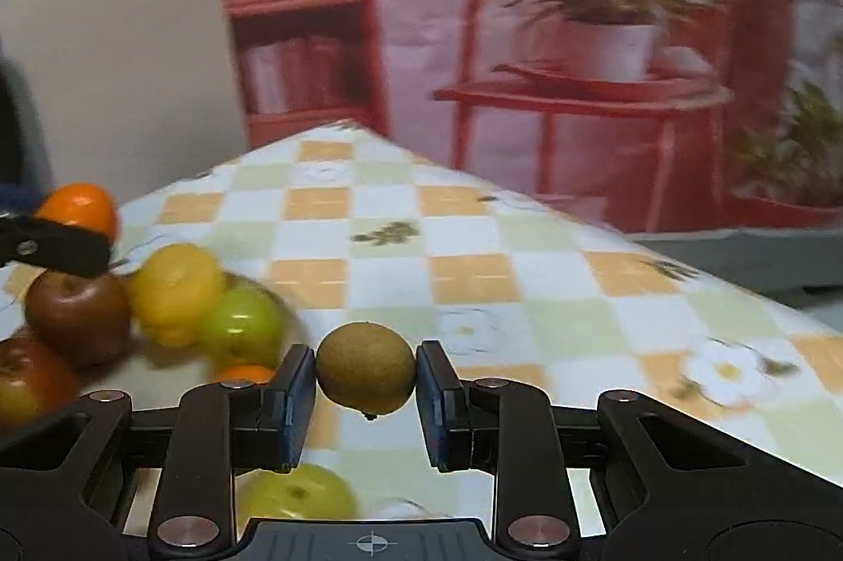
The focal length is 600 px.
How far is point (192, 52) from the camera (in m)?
1.114
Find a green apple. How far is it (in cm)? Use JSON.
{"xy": [243, 326], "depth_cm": 29.5}
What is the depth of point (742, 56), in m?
0.742
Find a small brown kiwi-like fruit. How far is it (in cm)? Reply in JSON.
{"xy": [367, 374], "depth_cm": 13.5}
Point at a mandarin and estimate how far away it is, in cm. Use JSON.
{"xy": [77, 209], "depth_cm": 22.1}
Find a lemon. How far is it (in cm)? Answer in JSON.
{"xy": [177, 294], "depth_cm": 31.4}
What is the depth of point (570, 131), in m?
0.831
